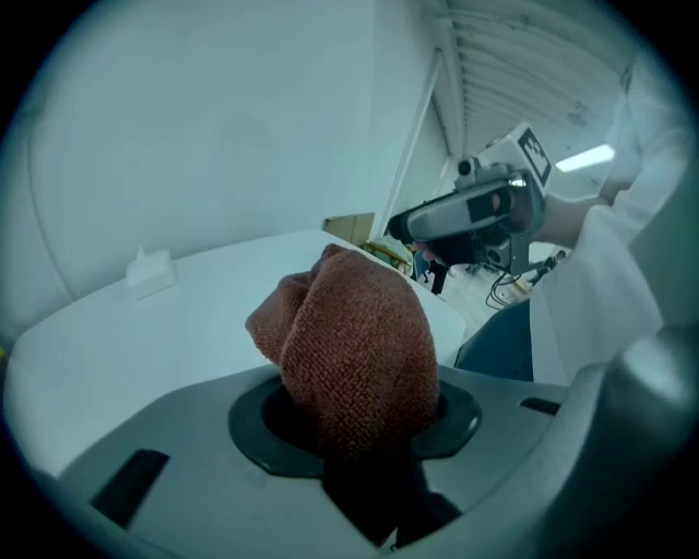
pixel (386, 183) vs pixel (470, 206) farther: pixel (386, 183)
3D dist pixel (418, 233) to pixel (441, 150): 391.2 cm
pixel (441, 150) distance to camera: 256.8 cm
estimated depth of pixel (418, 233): 12.2 cm
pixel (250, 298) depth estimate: 29.4 cm
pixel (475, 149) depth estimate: 264.1 cm
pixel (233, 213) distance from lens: 45.7 cm
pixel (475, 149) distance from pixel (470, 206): 468.8 cm
